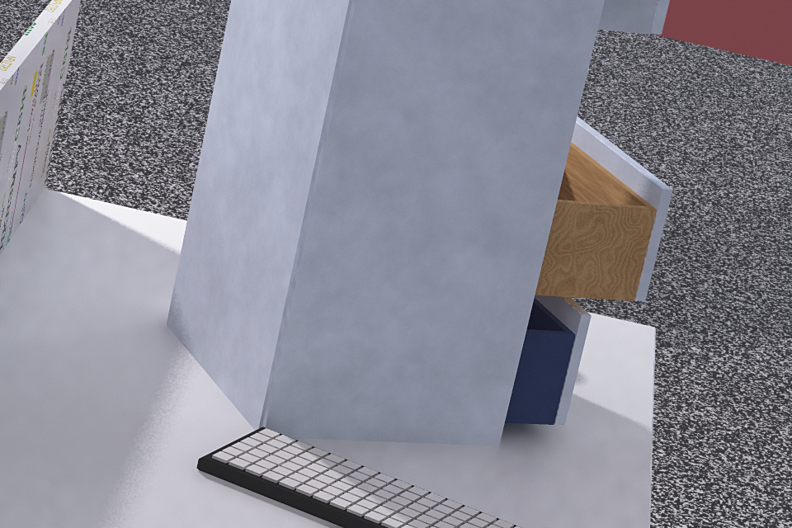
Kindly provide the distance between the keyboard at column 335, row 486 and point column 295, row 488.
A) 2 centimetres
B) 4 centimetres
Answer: B
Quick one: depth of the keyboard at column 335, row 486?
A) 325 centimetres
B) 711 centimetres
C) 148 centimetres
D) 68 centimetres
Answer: A
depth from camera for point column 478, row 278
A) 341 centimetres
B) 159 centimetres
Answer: A
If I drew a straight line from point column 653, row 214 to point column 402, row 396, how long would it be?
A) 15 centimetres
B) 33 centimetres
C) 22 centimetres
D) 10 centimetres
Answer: B
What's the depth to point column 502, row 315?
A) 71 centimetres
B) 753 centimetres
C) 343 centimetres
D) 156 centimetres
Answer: C
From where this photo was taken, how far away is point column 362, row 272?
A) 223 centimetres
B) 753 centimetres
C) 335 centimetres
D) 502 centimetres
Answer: C
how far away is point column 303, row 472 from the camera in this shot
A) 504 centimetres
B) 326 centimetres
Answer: B
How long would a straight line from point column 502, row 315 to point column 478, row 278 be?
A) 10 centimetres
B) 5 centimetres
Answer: B
